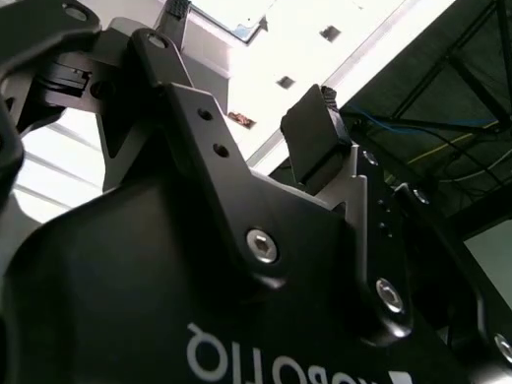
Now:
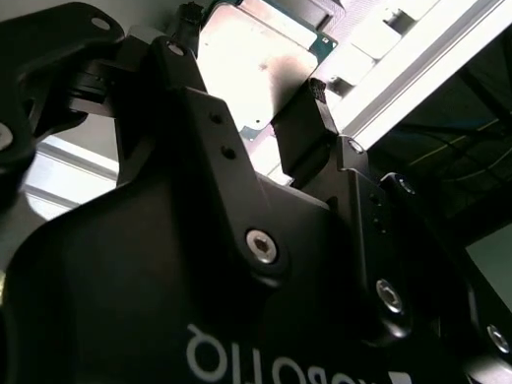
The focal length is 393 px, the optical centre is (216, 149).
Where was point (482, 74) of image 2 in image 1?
[482, 74]
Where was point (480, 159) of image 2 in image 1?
[478, 159]
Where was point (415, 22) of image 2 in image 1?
out of view
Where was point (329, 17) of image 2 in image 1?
out of view
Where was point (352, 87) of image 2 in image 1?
[336, 29]
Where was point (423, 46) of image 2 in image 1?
out of view
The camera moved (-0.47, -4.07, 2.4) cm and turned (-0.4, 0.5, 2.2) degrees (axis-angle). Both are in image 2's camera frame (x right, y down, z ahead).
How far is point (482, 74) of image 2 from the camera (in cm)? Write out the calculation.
Match in image 1: (482, 74)
Lens distortion: too large to triangulate
Depth ≈ 112.9 cm
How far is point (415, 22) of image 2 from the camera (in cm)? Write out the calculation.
Match in image 1: out of view, so can't triangulate
Depth ≈ 17.6 cm
